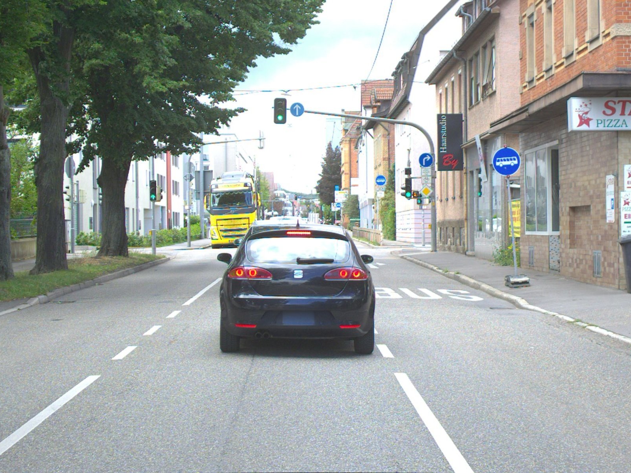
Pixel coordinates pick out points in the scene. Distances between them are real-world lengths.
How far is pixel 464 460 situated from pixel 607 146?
63.3ft

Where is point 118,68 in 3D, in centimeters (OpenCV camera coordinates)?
(-649, -547, 4439)

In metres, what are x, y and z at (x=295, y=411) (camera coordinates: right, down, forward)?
(-0.15, 1.35, 10.51)

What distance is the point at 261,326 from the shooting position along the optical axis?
14.3 metres

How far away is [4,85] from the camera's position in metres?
28.5

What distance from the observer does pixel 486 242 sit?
4691cm

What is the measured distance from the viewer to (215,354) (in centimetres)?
1489

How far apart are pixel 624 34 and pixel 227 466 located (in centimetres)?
1918

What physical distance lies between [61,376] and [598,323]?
9.36 metres

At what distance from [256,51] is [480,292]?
18013 mm

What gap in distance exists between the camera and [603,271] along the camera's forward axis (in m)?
27.3

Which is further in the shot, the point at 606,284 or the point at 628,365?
the point at 606,284

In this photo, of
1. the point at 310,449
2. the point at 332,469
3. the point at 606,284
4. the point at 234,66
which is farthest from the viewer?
the point at 234,66

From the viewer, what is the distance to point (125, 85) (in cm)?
4193

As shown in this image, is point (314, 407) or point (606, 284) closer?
point (314, 407)

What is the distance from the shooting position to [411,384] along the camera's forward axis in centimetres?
1253

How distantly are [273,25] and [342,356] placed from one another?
91.6 feet

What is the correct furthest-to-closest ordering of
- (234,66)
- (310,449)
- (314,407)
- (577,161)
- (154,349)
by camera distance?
(234,66) → (577,161) → (154,349) → (314,407) → (310,449)

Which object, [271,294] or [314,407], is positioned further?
[271,294]

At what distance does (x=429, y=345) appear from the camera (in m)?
16.5

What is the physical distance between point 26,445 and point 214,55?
39814 millimetres

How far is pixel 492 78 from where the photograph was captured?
143ft

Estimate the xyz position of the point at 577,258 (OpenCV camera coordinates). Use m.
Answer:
(5.84, 0.49, 30.09)
